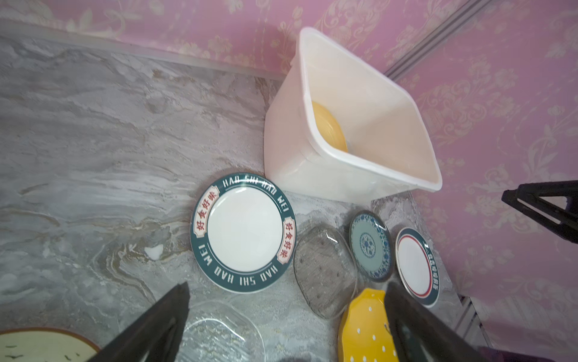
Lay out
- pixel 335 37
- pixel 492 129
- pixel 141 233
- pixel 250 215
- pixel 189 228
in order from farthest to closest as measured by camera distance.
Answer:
pixel 492 129 > pixel 335 37 > pixel 250 215 > pixel 189 228 > pixel 141 233

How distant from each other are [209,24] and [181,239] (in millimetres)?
368

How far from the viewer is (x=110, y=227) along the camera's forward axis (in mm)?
257

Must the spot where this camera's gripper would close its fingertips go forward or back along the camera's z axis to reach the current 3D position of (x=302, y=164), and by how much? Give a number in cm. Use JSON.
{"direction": "forward", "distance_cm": 21.7}

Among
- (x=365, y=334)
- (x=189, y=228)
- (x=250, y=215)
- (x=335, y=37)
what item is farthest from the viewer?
(x=335, y=37)

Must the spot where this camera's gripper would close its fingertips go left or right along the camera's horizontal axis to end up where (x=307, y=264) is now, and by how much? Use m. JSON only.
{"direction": "right", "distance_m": 0.039}

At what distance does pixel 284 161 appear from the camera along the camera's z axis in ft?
1.136

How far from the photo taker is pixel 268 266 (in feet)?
1.105

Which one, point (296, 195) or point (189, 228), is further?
point (296, 195)

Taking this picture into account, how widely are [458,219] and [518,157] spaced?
0.216m

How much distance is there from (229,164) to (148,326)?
1.045ft

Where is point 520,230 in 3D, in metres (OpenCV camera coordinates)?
(0.622, 0.131, 0.537)

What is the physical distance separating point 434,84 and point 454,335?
79.1 centimetres

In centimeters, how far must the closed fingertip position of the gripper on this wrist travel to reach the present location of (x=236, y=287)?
23.4

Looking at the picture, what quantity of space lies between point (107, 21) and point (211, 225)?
35.4 centimetres

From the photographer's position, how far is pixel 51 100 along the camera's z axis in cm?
27.1

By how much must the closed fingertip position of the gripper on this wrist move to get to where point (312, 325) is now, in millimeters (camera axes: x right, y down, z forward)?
(44, 187, 253)

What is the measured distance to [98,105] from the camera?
0.297 metres

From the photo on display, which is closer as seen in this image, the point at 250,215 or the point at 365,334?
the point at 250,215

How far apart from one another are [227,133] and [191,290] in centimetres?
25.4

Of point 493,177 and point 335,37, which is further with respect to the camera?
point 493,177

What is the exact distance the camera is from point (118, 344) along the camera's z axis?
2.46 inches

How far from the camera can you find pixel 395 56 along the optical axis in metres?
0.666

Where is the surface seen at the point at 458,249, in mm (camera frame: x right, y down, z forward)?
(551, 215, 650)

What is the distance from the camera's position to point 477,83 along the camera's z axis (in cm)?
57.0

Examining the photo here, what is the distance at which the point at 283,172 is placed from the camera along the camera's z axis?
1.165 feet

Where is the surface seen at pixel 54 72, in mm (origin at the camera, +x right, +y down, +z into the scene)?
(-326, -137, 283)
